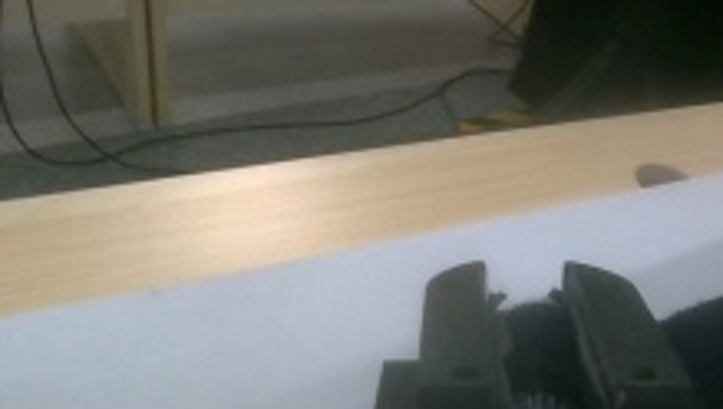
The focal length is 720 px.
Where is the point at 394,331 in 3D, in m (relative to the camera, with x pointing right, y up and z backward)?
(0.015, -0.058, -0.321)

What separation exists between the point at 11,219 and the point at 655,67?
4.619 ft

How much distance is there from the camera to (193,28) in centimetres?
193.4

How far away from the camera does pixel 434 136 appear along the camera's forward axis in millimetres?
1720

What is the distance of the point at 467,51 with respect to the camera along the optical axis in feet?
6.869

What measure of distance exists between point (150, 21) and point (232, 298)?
1.229 meters

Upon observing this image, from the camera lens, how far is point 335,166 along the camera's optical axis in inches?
17.62

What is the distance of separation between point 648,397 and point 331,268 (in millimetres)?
279

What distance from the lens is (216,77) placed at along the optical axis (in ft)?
5.825

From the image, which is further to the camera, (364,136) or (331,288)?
(364,136)

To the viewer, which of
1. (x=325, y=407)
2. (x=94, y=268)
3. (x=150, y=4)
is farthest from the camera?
(x=150, y=4)

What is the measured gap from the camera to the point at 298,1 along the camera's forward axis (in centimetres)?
157.0

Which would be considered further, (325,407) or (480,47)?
(480,47)

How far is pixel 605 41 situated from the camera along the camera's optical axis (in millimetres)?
1517

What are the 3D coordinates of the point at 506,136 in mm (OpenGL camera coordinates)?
(104, 47, -507)

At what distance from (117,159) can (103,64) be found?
0.326 m

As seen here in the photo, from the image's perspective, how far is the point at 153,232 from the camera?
14.93 inches
